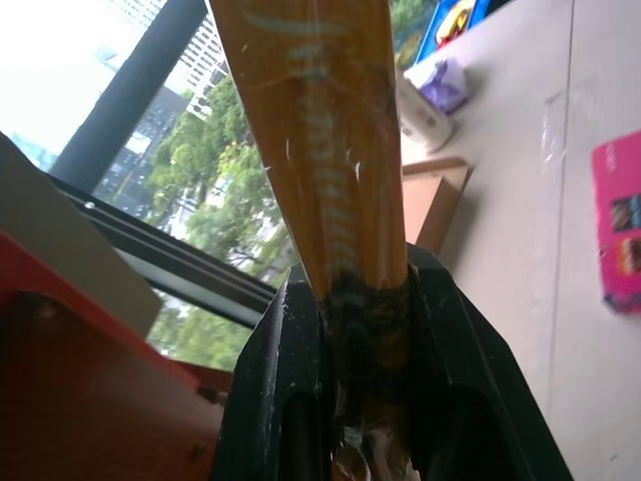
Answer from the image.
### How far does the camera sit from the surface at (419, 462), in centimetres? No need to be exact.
7 cm.

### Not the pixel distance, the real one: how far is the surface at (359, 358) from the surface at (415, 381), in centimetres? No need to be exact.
1 cm.

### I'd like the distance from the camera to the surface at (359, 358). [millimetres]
64 mm.

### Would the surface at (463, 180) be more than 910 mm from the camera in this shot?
Nope.

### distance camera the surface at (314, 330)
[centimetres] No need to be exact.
6 cm.

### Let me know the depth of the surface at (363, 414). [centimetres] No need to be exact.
7 cm.

